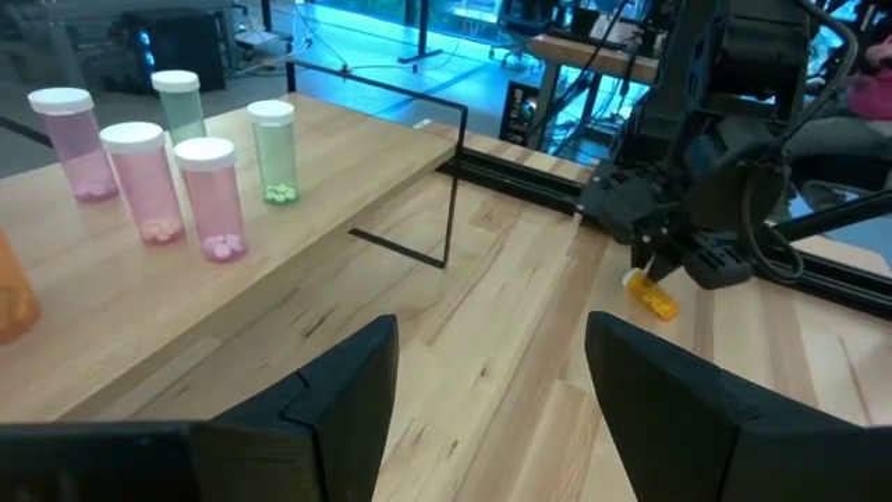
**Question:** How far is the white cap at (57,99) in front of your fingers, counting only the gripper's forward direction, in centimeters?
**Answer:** The white cap at (57,99): 15.9 centimeters.

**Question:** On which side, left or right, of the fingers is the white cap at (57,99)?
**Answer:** The answer is left.

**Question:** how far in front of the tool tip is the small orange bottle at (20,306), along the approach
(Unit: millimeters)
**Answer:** 73 millimeters or so.

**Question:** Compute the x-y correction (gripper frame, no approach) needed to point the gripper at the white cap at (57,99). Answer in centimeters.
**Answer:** Move 22.4 centimeters to the left and 5.2 centimeters up.

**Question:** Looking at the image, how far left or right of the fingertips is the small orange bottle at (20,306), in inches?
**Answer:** Probably 7.6 inches to the left.

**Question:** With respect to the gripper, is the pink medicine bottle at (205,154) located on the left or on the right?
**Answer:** Left, no doubt.

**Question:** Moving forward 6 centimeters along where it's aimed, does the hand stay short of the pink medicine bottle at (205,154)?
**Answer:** Yes.

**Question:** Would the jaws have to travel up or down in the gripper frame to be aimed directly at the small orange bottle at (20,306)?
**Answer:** It's down.

